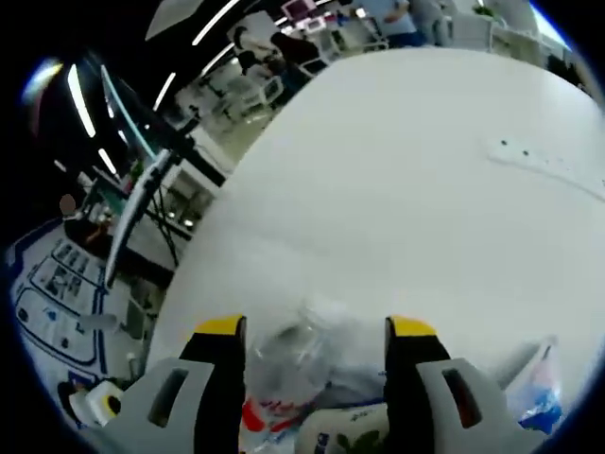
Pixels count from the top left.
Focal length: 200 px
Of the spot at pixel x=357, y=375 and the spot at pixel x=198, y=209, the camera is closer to the spot at pixel x=357, y=375.
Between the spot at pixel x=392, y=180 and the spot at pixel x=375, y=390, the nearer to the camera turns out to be the spot at pixel x=375, y=390.
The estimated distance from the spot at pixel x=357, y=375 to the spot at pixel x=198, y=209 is 217.9 centimeters.
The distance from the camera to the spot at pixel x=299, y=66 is 178.6 centimeters.
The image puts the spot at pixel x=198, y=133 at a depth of 139.4 centimeters.
